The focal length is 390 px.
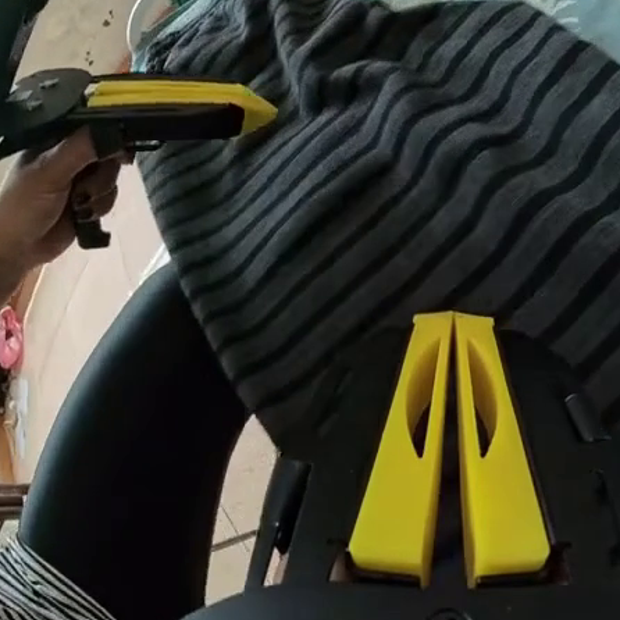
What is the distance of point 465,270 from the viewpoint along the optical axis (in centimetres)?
22.1

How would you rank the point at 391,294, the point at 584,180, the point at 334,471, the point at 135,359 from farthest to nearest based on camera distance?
the point at 135,359, the point at 391,294, the point at 584,180, the point at 334,471

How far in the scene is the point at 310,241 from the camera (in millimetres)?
294

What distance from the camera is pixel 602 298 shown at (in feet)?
0.539

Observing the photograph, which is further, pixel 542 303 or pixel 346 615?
pixel 542 303

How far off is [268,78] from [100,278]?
6.124 ft

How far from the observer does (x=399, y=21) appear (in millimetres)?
282

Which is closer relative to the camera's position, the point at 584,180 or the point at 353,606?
the point at 353,606

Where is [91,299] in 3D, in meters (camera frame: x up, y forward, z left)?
(0.064, 1.966, 1.156)

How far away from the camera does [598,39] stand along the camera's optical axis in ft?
0.708

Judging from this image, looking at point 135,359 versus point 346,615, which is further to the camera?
point 135,359

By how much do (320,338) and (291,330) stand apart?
0.026 meters

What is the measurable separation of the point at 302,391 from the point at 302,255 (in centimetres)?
9.9

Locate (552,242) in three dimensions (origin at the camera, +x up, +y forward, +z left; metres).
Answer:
(0.040, 0.185, -0.130)

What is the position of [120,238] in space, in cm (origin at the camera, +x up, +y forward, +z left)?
(34.7, 188.5, 95.2)

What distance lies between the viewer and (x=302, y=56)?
0.336m

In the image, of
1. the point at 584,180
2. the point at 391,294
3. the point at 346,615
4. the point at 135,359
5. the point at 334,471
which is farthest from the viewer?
the point at 135,359

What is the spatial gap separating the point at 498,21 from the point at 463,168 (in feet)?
0.436

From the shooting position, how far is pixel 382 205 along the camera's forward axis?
0.270 metres

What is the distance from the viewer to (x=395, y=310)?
9.60 inches

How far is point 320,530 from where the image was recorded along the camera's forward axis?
6.4 centimetres

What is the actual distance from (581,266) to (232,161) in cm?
32.2

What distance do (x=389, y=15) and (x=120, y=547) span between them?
50.2 centimetres
